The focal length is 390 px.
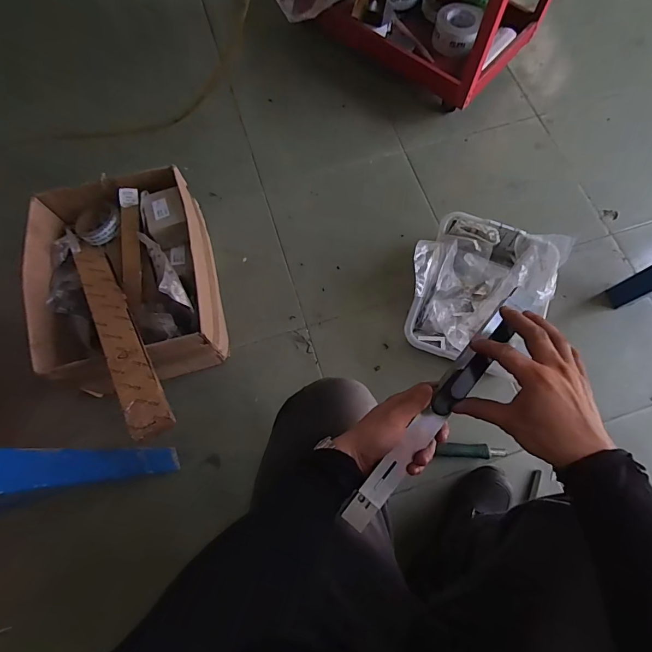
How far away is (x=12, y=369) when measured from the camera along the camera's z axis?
1.205 meters

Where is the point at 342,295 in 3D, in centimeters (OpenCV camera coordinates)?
(4.1, -7.4, 94.5)

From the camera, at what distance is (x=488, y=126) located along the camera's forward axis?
1.084m

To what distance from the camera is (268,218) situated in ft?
3.300

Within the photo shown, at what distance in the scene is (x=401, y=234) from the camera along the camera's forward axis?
0.990 meters

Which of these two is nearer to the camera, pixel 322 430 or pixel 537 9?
pixel 322 430

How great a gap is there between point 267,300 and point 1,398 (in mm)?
895

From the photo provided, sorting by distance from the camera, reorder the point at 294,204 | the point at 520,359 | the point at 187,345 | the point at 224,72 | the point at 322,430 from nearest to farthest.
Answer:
the point at 520,359 → the point at 322,430 → the point at 187,345 → the point at 294,204 → the point at 224,72

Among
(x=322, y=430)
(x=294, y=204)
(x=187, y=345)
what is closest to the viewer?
(x=322, y=430)

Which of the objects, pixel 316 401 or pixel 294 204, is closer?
pixel 316 401

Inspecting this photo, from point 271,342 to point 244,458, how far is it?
0.870ft

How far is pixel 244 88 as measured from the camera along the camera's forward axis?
3.727 ft

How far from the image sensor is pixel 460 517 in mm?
710

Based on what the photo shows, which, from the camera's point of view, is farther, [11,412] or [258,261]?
[11,412]

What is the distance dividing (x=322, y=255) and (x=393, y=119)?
48.6 cm

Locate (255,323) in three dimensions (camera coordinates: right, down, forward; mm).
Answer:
(-167, -6, 916)

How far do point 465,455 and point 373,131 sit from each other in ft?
2.949

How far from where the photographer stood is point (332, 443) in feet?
1.494

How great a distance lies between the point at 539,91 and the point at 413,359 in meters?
0.907

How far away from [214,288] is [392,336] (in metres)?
0.422

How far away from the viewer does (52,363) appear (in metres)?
0.764

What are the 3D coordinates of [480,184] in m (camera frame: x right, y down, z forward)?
(0.412, -0.377, 1.030)

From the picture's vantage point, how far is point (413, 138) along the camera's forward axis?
109.8cm
